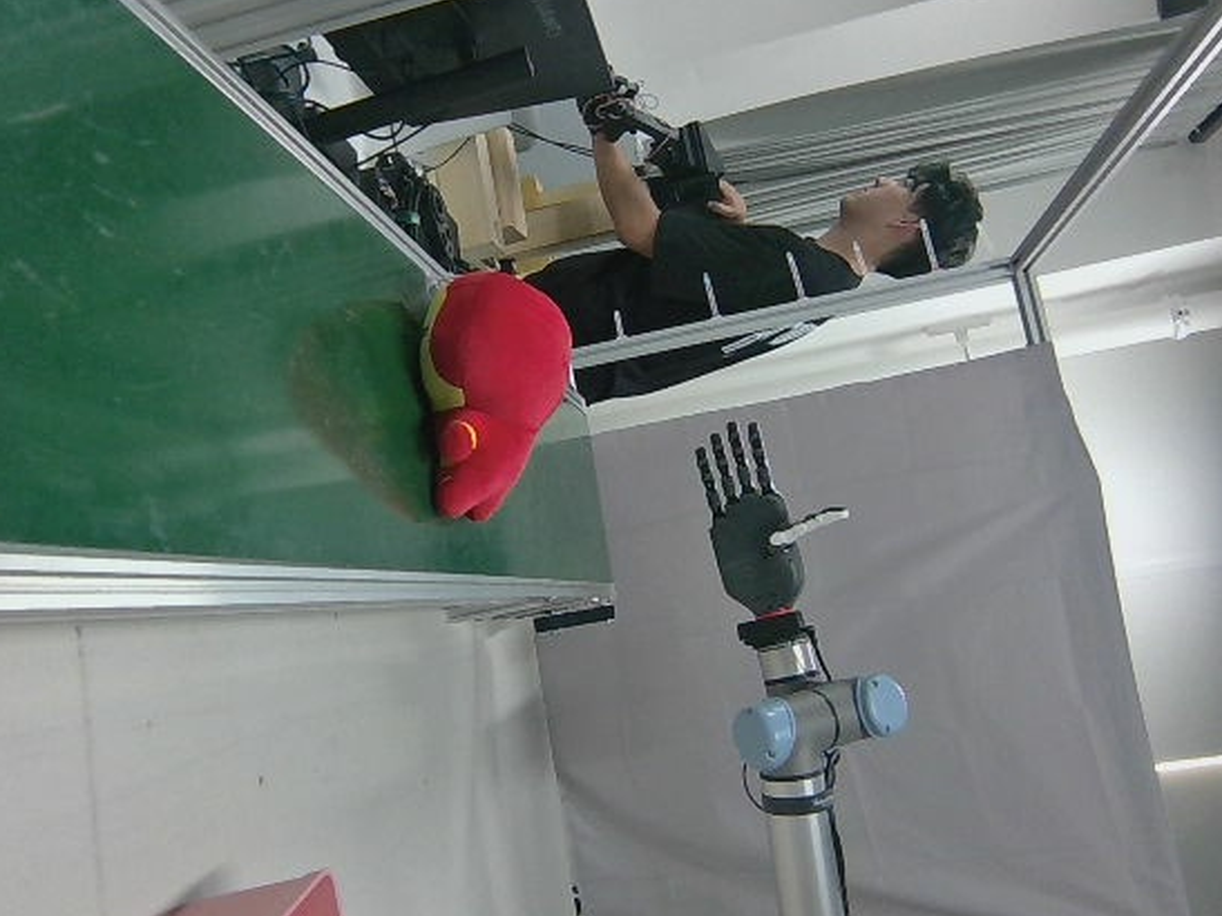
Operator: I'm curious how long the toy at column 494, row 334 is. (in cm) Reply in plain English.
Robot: The estimated length of the toy at column 494, row 334 is 19.1 centimetres.
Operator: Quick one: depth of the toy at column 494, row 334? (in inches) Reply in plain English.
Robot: From where the picture was taken, the toy at column 494, row 334 is about 31.0 inches away.
